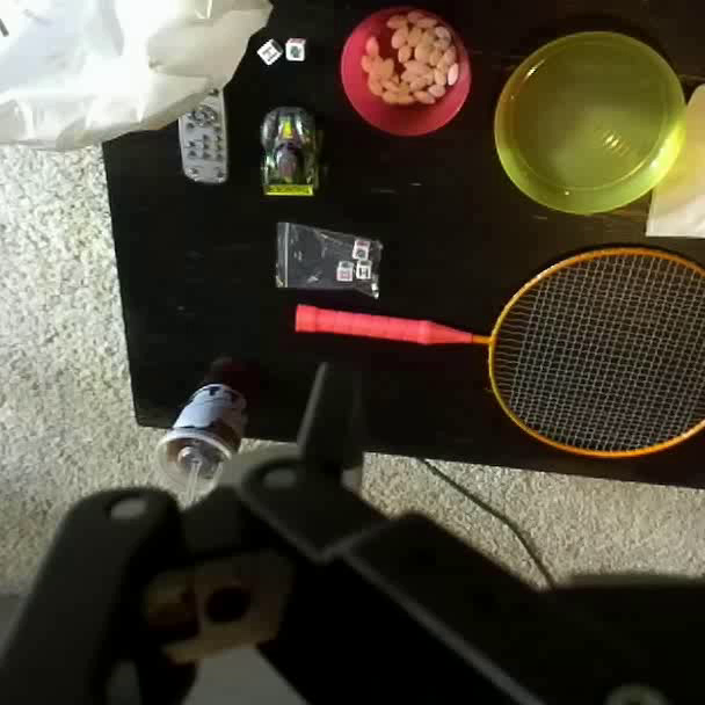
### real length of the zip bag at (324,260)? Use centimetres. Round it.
It's about 12 centimetres long.

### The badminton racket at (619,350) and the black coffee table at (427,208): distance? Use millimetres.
292 millimetres

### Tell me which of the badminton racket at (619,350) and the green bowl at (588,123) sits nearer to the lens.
The green bowl is closer to the camera.

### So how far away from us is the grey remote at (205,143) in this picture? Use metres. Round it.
Depth: 0.87 metres.

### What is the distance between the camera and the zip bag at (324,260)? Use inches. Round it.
It's about 37 inches away.

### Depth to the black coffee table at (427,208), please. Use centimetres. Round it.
It's roughly 91 centimetres from the lens.

